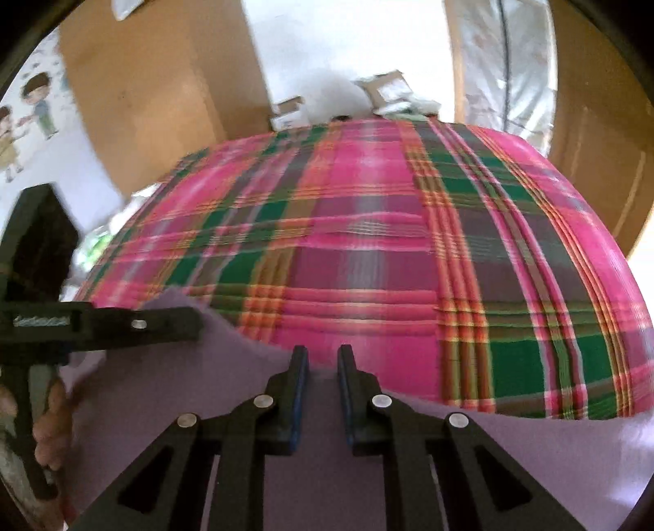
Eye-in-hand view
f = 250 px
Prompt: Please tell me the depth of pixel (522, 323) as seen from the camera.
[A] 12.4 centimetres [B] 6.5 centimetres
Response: [A] 12.4 centimetres

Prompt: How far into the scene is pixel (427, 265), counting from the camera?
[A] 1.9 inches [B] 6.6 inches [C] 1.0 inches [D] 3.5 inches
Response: [B] 6.6 inches

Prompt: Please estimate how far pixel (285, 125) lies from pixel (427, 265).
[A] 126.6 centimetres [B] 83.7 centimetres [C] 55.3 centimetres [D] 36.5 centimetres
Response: [A] 126.6 centimetres

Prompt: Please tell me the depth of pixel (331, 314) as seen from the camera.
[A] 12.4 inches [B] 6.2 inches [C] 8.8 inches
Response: [B] 6.2 inches

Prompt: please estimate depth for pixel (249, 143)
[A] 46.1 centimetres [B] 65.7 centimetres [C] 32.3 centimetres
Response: [A] 46.1 centimetres

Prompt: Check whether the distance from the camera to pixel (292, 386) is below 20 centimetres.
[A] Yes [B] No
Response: [A] Yes

